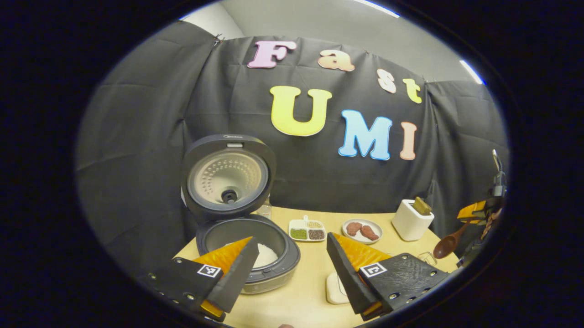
(1) Can you tell how far the plate at (362, 230) is from the camera? No need to be exact. Use a full sentence.
Solution: The camera is separated from the plate at (362, 230) by 580 mm.
(2) the depth at the surface at (306, 117)? No need to be exact. Use a full sentence.
Solution: Relative to the camera, the surface at (306, 117) sits at a depth of 758 mm.
